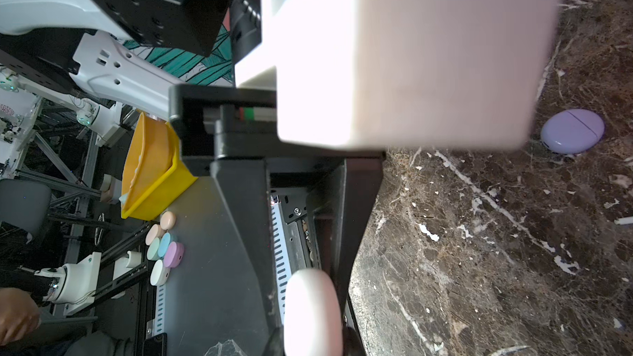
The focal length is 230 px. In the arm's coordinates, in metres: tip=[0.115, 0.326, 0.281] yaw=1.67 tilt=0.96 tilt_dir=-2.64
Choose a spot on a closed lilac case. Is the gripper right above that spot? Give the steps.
Closed lilac case: pixel (572, 131)
Spot straight below the gripper: (406, 317)
Error right in the image ≈ 0.210 m
Error up in the image ≈ 0.185 m
Image right, in the arm's axes = (cos(yaw), sin(yaw)) = (cos(1.67), sin(1.67)) = (-0.099, 0.995)
Image up, in the arm's axes = (-sin(yaw), cos(yaw)) = (-0.995, -0.099)
Move = error right × image right + error up × image up = 0.210 × (-0.099, 0.995) + 0.185 × (-0.995, -0.099) = (-0.205, 0.191) m
Goal = tip + move = (0.115, 0.326) + (-0.205, 0.191) = (-0.090, 0.517) m
Length of the move = √((-0.205)² + 0.191²) = 0.280 m
Lined up (within 0.02 m)? 0.280 ≥ 0.02, so no
